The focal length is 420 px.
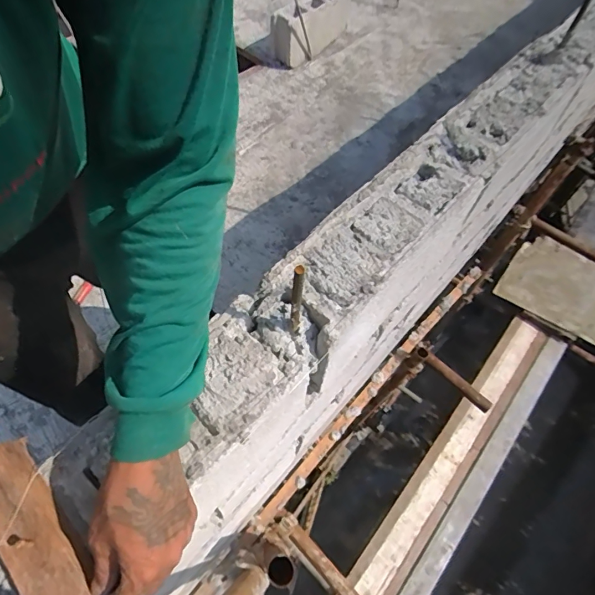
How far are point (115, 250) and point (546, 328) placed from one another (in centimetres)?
241.7

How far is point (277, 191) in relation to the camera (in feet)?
4.765

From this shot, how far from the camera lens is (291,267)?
55.3 centimetres

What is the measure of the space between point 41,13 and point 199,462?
379mm

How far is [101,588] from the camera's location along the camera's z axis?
1.092ft

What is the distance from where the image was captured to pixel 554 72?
2.584ft

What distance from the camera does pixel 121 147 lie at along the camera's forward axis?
0.272m

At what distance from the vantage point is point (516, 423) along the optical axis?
203.6 cm

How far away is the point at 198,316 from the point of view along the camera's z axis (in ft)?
1.067

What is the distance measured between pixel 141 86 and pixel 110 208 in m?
0.117

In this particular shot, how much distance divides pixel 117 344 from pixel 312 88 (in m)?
1.630

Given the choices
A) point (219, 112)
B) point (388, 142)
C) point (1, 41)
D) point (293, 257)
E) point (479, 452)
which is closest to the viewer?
point (1, 41)

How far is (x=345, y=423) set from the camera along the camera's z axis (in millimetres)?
1429

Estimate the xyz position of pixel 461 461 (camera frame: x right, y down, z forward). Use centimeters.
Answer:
(74.4, 74.4, 191.9)

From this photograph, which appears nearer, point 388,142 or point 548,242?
point 388,142

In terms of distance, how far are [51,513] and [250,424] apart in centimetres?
19.3

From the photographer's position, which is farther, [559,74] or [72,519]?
[559,74]

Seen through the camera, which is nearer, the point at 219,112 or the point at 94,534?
the point at 219,112

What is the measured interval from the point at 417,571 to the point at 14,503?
5.760 ft

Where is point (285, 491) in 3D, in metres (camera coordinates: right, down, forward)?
(-0.037, 0.596, 1.299)

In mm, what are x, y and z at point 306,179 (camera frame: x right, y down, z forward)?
(30, -416, 1484)

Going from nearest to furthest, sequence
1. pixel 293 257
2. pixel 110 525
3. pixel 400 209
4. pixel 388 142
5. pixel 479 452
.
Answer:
pixel 110 525 → pixel 293 257 → pixel 400 209 → pixel 388 142 → pixel 479 452

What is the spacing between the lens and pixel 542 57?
0.808m
